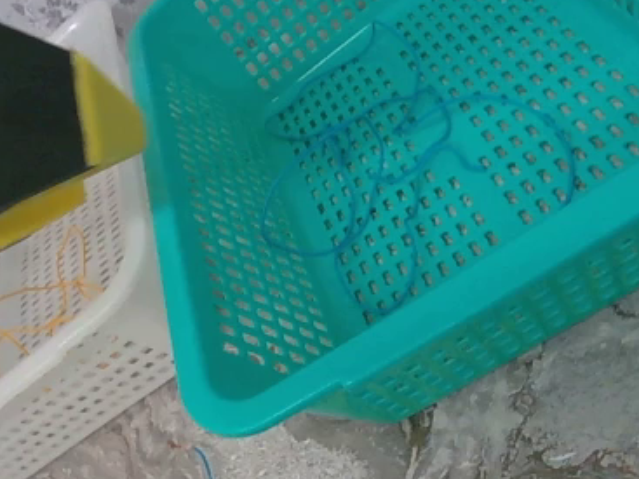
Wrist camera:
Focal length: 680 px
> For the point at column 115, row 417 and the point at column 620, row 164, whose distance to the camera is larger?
point at column 115, row 417
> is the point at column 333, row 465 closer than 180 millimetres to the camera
no
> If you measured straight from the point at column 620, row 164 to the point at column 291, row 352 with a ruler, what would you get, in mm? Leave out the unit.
172
